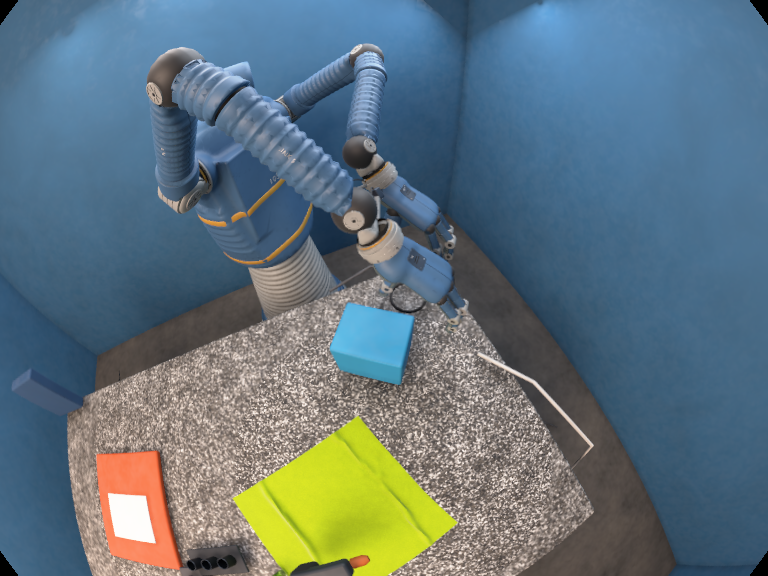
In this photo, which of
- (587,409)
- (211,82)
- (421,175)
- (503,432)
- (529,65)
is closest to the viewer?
(211,82)

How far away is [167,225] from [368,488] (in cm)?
171.6

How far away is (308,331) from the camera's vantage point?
0.889 metres

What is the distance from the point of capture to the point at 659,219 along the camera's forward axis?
2.397ft

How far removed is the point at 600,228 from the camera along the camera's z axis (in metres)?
1.057

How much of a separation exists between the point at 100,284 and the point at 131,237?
1.728ft

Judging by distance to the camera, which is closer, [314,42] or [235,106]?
[235,106]

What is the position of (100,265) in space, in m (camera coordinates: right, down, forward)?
(-1.883, -0.149, 1.176)

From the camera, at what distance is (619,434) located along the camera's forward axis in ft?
3.849

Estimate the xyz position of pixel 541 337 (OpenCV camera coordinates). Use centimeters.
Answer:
(105.9, 33.3, 166.3)

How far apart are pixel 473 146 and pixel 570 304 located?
121.4 cm

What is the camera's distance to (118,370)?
1.532 meters

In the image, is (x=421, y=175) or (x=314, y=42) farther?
(x=421, y=175)

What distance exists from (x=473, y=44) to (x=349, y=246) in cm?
173.2

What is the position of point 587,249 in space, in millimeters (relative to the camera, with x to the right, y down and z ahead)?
(1055, -200, 1180)

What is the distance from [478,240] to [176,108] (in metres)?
2.111

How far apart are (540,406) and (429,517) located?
46.65 inches

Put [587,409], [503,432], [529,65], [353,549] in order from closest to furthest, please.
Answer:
[353,549] → [503,432] → [529,65] → [587,409]

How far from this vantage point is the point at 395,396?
758 mm

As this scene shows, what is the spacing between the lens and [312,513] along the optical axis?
0.557 metres

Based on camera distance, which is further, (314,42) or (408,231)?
(408,231)

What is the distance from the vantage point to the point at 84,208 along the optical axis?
0.895 m

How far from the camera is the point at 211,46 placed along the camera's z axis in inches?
30.03
